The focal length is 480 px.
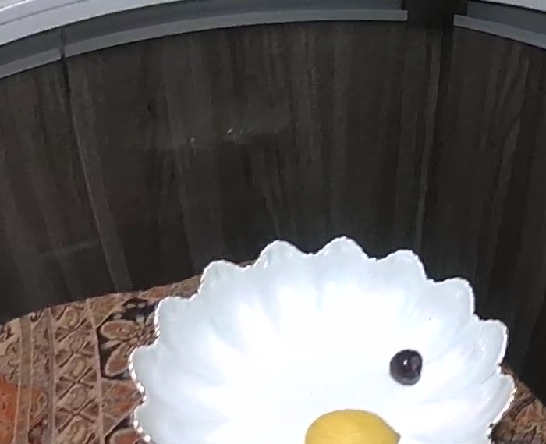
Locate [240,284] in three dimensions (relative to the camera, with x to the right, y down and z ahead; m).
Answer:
(-0.030, 0.056, 0.439)

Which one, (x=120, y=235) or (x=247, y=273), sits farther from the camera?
(x=120, y=235)

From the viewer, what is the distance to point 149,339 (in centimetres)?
45.9

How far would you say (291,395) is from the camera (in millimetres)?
376

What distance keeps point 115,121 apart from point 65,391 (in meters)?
0.293

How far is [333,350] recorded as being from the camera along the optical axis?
16.24 inches

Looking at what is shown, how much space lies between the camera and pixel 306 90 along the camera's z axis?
0.567 m

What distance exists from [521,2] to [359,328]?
1.156 feet

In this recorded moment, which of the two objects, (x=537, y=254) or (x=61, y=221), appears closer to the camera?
(x=537, y=254)

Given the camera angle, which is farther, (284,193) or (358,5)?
(284,193)

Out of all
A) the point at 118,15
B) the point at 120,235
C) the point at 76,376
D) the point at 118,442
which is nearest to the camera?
the point at 118,442

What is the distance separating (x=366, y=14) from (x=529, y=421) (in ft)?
1.558

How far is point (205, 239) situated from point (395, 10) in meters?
0.372

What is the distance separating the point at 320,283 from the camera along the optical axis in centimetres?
44.8

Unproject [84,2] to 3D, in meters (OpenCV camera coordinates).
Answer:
(-0.201, -0.235, 0.440)

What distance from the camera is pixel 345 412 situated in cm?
29.4

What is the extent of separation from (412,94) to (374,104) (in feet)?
0.178

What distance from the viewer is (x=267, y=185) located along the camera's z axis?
2.013 feet

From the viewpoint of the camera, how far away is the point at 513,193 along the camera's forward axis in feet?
1.532

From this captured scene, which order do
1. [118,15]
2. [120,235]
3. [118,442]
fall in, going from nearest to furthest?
[118,442]
[118,15]
[120,235]

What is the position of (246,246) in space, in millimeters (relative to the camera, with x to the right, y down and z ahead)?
(-36, 33, 645)

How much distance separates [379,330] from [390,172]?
0.292 m

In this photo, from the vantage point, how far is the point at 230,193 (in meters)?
0.605
